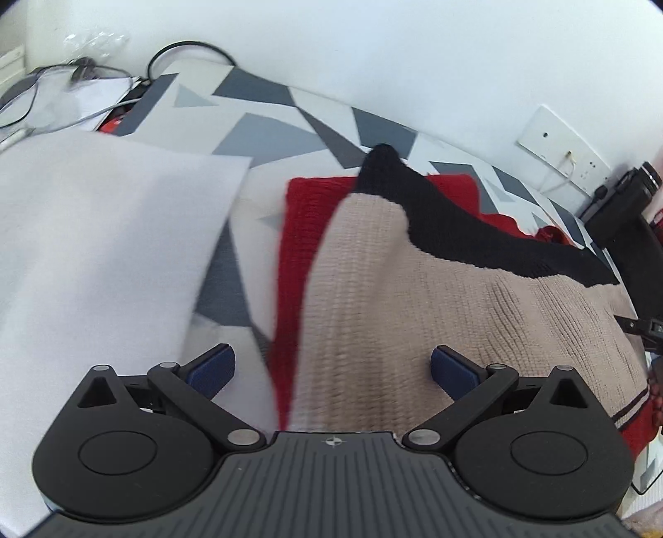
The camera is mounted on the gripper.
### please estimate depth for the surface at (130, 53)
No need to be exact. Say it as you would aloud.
two hundred ninety-three millimetres

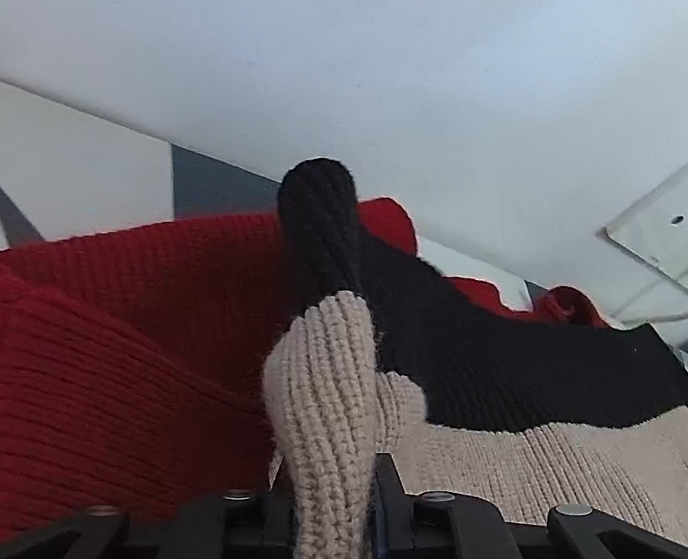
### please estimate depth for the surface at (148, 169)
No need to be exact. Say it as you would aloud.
two hundred sixty-seven millimetres

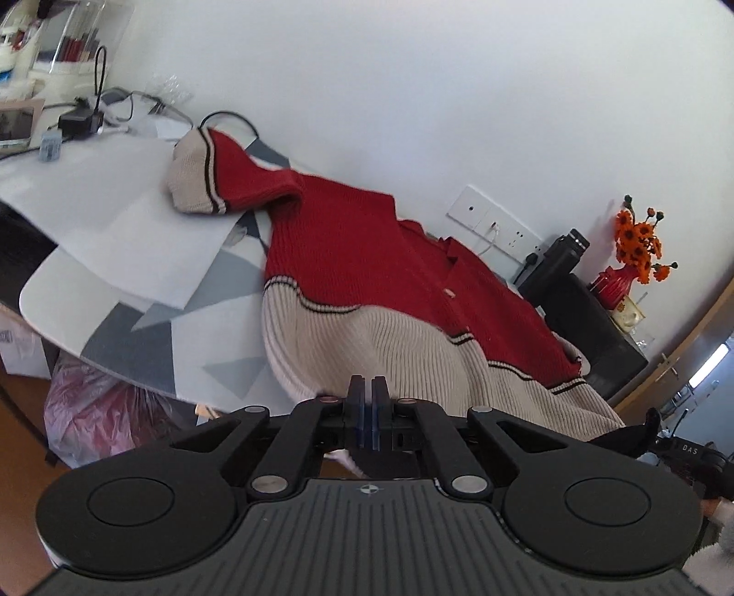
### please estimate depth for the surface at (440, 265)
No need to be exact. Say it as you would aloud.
six hundred seventy-four millimetres

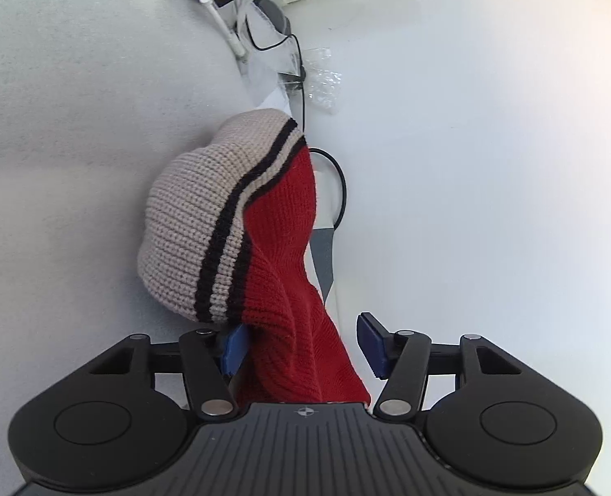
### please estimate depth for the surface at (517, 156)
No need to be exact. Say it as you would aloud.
four hundred millimetres

